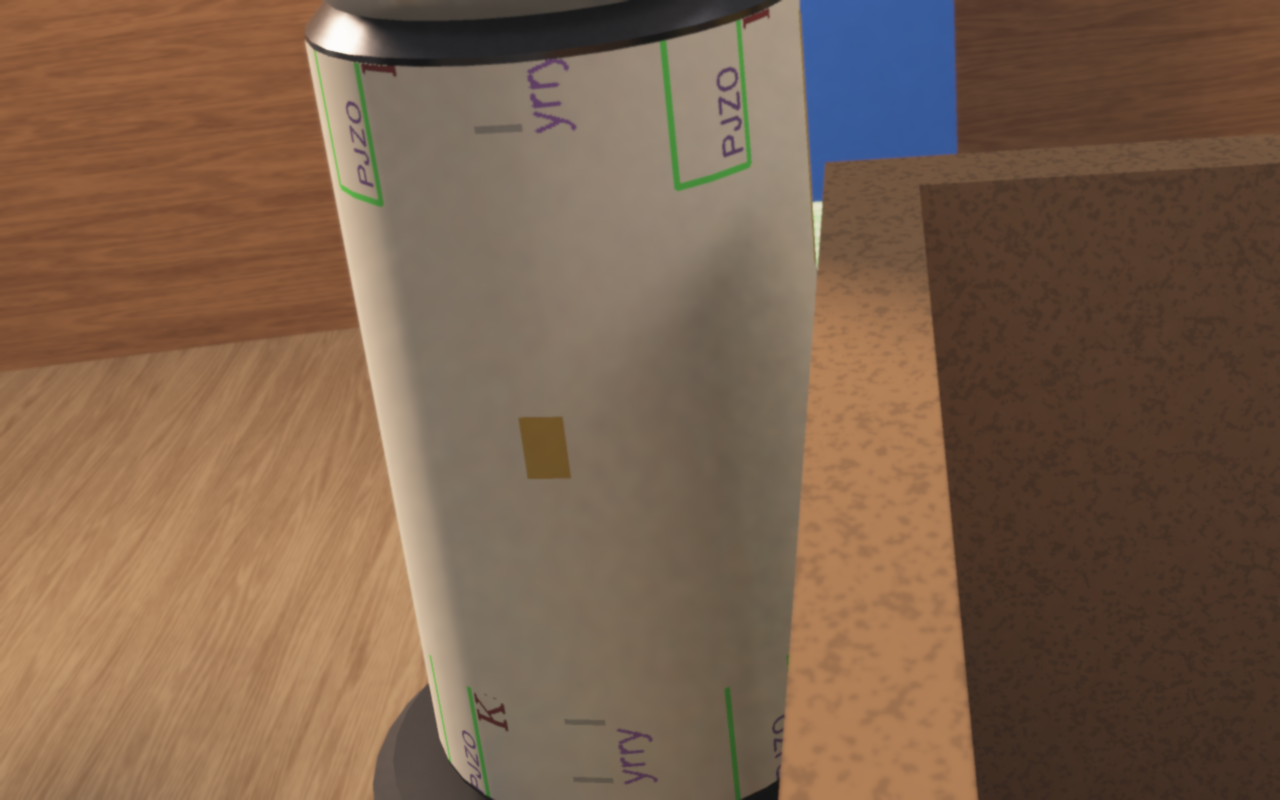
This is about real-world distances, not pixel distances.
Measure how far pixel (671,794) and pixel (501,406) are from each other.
0.065 metres

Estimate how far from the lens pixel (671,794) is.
0.234 metres

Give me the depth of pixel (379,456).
2.259 metres

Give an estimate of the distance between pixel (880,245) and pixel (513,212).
0.049 metres

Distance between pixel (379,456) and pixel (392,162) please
2.088 metres

